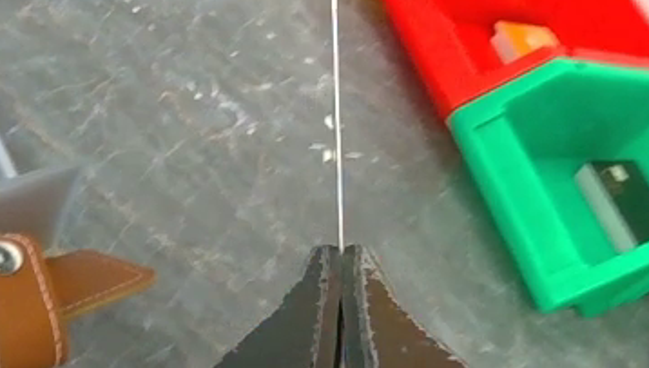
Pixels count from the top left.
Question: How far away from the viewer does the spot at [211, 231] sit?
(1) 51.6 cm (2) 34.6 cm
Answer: 2

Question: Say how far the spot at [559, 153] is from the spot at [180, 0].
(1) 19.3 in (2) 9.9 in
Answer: 2

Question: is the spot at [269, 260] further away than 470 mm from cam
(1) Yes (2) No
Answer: 2

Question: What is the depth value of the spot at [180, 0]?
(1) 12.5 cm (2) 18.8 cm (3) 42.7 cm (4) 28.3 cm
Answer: 3

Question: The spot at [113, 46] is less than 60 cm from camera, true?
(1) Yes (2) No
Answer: 1

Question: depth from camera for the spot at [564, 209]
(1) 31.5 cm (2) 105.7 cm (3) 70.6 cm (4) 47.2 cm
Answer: 4

